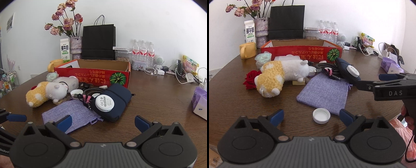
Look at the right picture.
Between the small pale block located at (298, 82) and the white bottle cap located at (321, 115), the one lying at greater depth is the small pale block.
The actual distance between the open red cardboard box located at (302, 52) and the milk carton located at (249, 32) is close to 0.482 meters.
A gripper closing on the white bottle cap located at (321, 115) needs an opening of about 0.030 meters.
